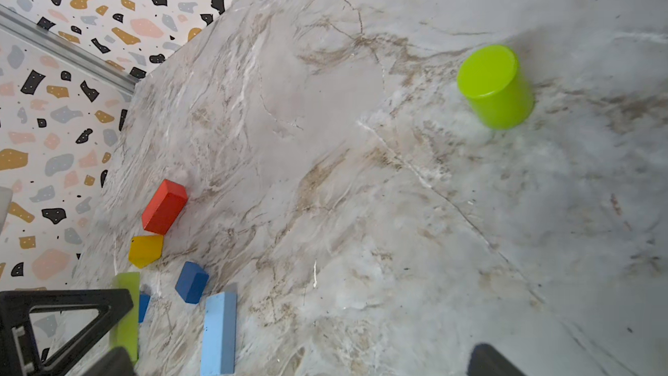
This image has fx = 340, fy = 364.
1. Suppose the light blue block at (221,305) and the green cylinder at (494,86) traded spots. Would the light blue block at (221,305) then be farther from the camera than the green cylinder at (494,86)?
No
2. To move the red block at (163,209) off the picture by the shortest route, should it be slid right or left?
Left
3. To slide the red block at (163,209) toward the centre of the photo, which side of it should I push, left or right?
Left
4. For an observer opposite the camera and looking at it, does the green cylinder at (494,86) appear to the right of the light blue block at (221,305)?
No
5. If the arm must stay on the far side of the green cylinder at (494,86) from the light blue block at (221,305), which side of the green cylinder at (494,86) should it be on, left or right?
Right
